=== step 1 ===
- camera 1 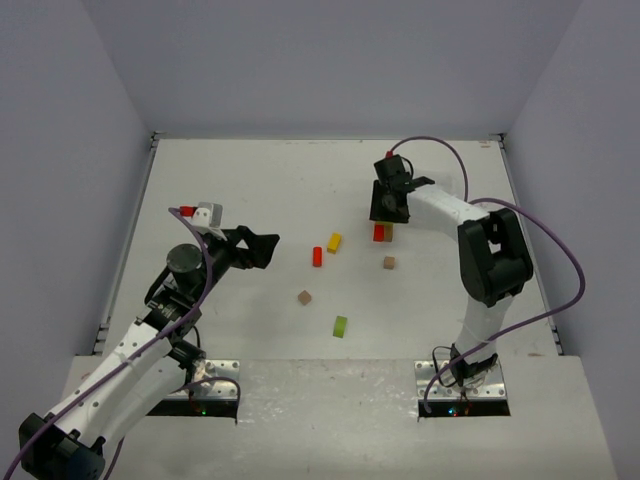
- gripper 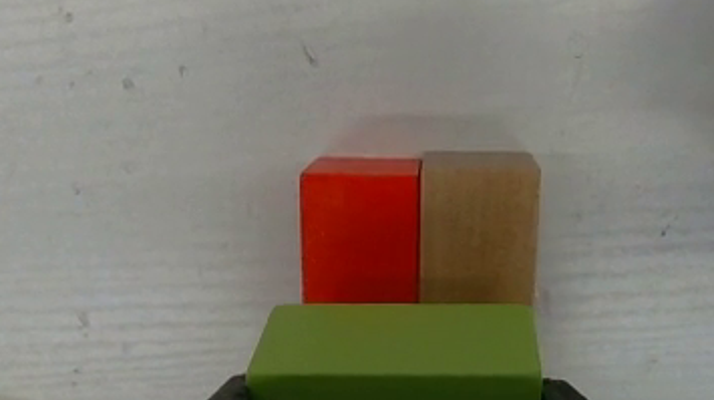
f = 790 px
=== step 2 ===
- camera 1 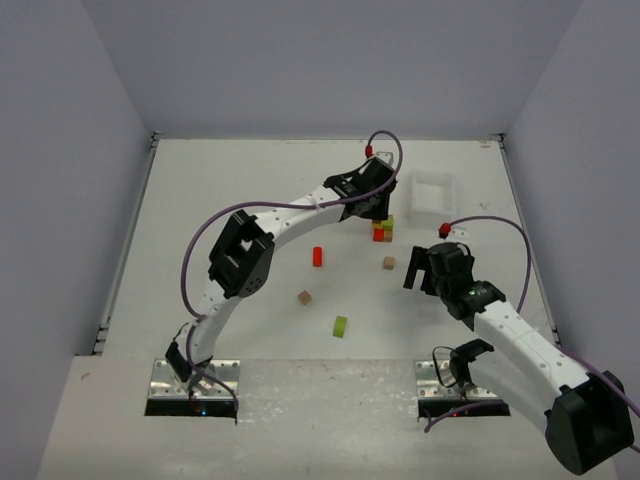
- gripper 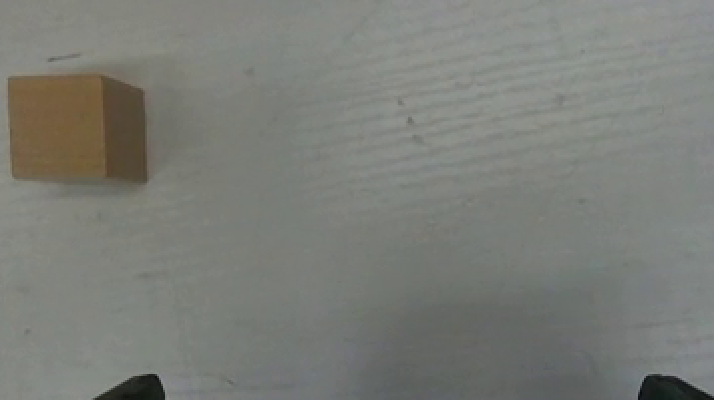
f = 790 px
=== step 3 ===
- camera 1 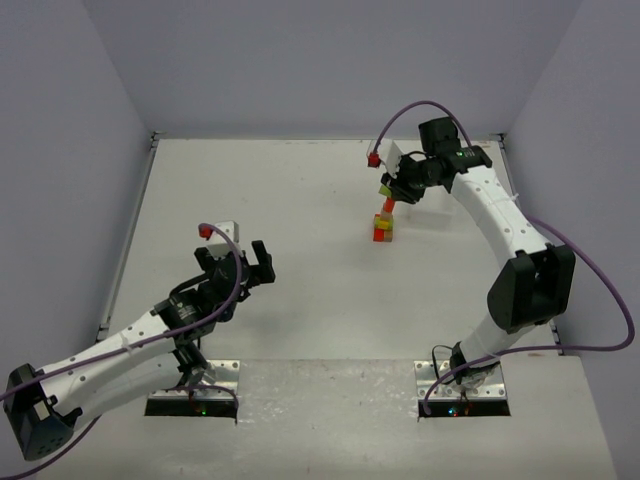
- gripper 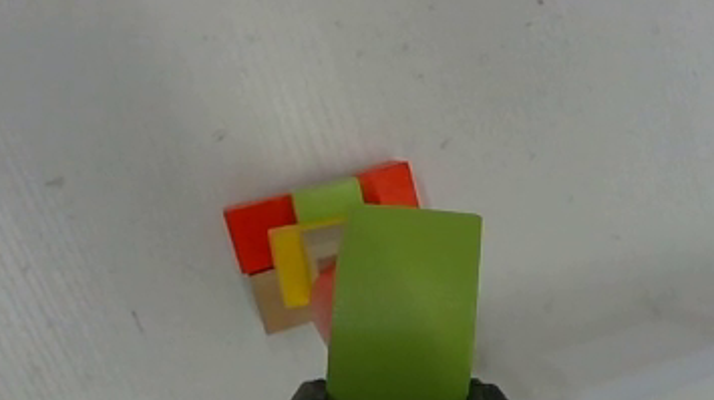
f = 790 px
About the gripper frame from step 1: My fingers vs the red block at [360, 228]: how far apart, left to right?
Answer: Left by 0.01m.
